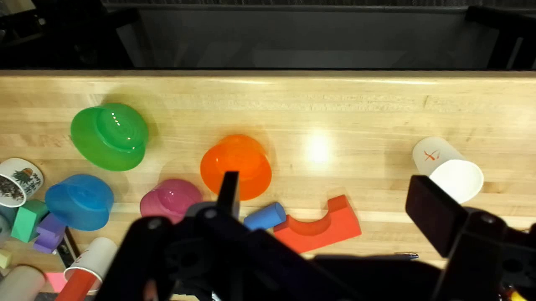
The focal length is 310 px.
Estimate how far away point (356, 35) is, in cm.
133.8
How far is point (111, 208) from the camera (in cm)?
62.6
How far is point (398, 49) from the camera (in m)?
1.36
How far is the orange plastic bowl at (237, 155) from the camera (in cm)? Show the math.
Real size ≈ 11.1 cm
Edge pixels: (216, 144), (258, 195)
Size in the image = sqrt((258 - 216)^2 + (195 - 144)^2) = 66 px
Depth = focal length * real size / size in the image = 310 * 11.1 / 66 = 52.1 cm
